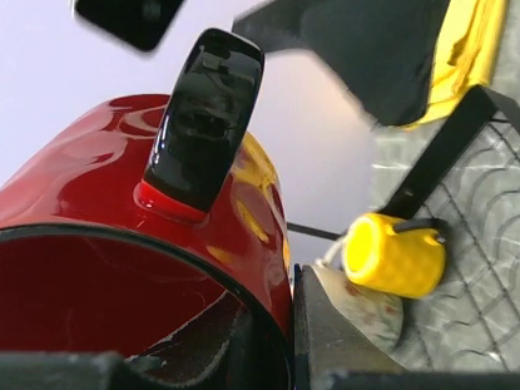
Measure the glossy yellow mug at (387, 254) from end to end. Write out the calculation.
Real span: about 11.5 cm
Edge pixels: (344, 251), (445, 260)
Span in the image = sqrt((445 - 344)^2 + (260 - 251)^2) = 101 px
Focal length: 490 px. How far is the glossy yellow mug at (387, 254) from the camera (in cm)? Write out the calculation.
Distance from the camera = focal length * real span / span in the image = 490 * 11.5 / 101 = 55.8 cm
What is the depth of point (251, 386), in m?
0.109
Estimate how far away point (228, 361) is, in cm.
8.0
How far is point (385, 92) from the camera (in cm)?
14.5
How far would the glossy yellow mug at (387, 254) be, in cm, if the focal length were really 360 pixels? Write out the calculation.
Distance from the camera = focal length * real span / span in the image = 360 * 11.5 / 101 = 41.0 cm
